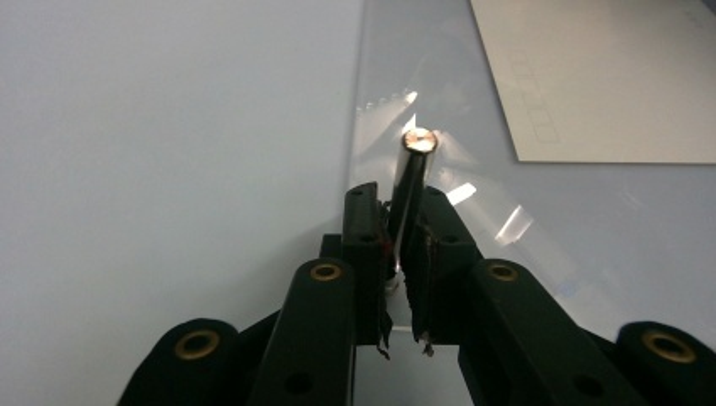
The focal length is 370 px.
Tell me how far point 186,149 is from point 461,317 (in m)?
0.13

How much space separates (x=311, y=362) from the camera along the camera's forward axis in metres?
0.05

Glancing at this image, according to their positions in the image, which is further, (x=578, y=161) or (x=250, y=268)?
(x=578, y=161)

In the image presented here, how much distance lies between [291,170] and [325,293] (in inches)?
3.41

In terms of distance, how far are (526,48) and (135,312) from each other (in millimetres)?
209

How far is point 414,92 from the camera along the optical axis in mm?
170

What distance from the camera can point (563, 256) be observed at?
127mm

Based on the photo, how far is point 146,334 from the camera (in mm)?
111

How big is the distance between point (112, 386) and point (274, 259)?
57mm

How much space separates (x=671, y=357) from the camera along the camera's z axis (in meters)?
0.06

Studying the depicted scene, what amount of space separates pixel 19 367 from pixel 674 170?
0.24 meters

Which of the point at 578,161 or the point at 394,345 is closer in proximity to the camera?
the point at 394,345

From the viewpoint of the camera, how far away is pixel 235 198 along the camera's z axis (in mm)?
138

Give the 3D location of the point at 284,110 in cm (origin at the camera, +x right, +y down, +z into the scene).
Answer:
(-3.3, -4.1, 16.3)

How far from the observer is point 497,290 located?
0.07 m

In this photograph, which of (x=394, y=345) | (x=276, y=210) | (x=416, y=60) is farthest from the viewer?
(x=416, y=60)

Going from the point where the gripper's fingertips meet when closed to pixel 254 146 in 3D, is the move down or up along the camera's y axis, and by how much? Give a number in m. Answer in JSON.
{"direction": "up", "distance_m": 0.031}

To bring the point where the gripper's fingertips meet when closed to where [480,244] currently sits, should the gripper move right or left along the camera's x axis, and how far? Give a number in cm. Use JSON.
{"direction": "right", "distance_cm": 3.3}

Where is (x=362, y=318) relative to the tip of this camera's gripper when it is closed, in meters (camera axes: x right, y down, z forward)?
(-0.009, 0.018, -0.034)

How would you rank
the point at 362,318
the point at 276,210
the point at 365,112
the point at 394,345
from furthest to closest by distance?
the point at 365,112
the point at 276,210
the point at 394,345
the point at 362,318

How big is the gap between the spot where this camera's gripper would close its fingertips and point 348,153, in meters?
0.05

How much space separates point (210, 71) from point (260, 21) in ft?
0.15

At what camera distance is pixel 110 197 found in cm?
13.7

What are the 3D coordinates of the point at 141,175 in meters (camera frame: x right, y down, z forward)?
(-0.085, -0.011, 0.143)

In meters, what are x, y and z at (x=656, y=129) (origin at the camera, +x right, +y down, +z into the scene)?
(0.131, -0.033, 0.160)

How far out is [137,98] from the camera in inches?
6.53

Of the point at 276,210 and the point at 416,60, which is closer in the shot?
the point at 276,210
